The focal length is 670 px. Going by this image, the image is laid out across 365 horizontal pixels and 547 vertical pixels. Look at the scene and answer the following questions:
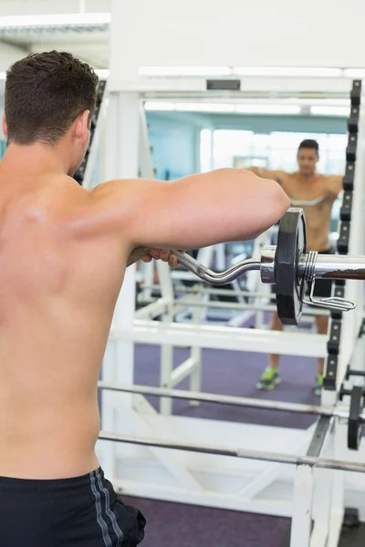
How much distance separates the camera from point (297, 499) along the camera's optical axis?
1.90 m

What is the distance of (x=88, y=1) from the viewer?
3.34m

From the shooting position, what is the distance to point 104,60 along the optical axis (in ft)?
11.4

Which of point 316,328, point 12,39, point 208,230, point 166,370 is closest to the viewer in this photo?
point 208,230

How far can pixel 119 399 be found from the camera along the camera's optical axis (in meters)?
3.35

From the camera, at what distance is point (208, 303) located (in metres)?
4.45

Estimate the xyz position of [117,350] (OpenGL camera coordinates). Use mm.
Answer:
(-323, -381, -3320)

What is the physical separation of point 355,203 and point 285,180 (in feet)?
5.79

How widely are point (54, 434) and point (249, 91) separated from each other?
2.21m

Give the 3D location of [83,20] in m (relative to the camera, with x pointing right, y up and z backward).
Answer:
(-0.50, 1.27, -3.37)

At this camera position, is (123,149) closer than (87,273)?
No

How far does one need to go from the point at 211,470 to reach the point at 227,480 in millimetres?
94

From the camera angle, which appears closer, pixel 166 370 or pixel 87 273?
pixel 87 273

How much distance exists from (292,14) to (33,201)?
6.94ft

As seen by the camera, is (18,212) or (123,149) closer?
(18,212)

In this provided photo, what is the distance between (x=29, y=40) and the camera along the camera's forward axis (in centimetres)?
349

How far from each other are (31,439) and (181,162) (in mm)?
9360

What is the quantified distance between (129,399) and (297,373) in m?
2.56

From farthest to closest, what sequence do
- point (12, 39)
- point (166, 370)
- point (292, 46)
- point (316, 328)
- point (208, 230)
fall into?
point (316, 328)
point (166, 370)
point (12, 39)
point (292, 46)
point (208, 230)

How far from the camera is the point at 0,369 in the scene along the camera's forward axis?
127 cm

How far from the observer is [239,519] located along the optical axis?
3086 mm

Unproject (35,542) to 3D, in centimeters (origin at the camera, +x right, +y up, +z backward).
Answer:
(-27, -50, -124)

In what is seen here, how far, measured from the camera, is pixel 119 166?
3.33 m
